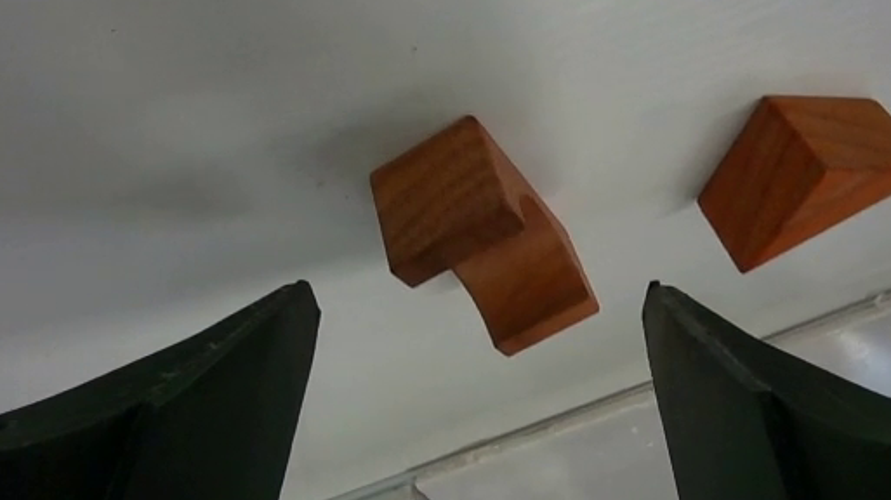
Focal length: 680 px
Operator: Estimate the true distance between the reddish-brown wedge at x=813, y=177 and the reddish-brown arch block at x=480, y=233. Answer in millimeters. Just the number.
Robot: 87
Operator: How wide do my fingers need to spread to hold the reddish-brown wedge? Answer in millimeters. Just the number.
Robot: 39
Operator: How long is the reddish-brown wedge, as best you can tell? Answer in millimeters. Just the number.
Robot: 57
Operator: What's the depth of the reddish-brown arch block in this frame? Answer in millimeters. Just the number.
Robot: 143
